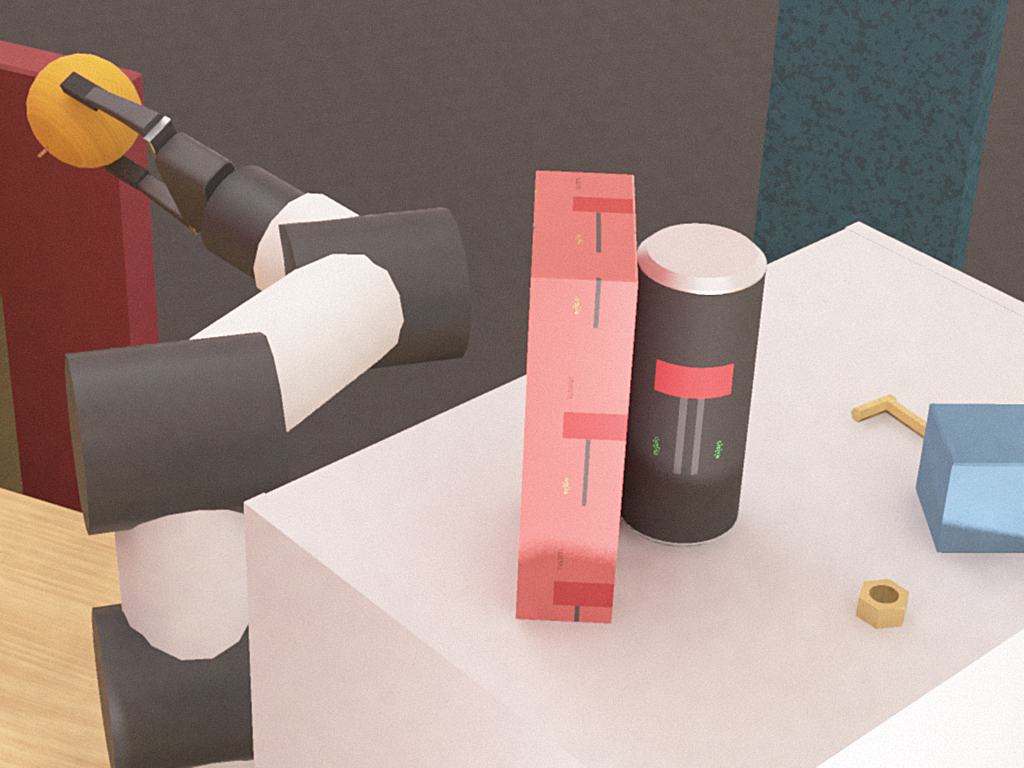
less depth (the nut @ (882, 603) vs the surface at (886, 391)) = the nut @ (882, 603)
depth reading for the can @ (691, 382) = 0.88 metres
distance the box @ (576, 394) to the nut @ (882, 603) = 0.17 metres
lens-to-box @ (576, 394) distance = 0.82 metres
